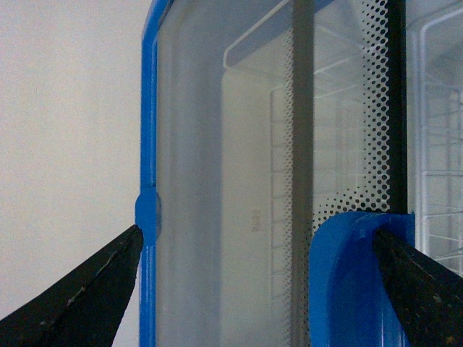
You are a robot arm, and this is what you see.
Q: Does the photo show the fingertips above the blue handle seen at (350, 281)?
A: Yes.
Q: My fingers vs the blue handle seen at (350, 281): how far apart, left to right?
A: It's 3.1 centimetres to the right.
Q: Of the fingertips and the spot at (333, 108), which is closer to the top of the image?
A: The spot at (333, 108) is closer to the top edge than the fingertips.
